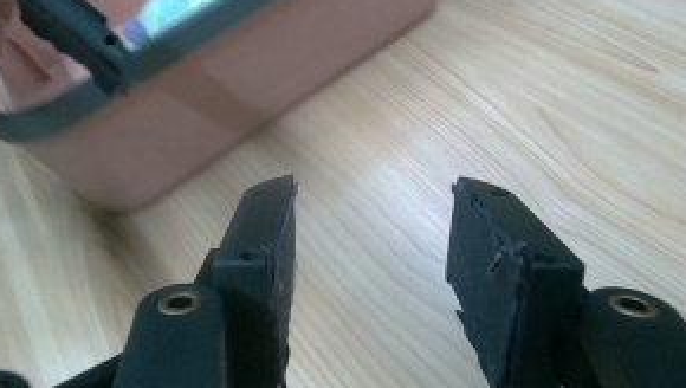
direct distance the surface at (22, 320)–the surface at (266, 270)	243 mm
the surface at (5, 171) depth from viewpoint	318 mm
estimated depth of the surface at (429, 306)	219 mm
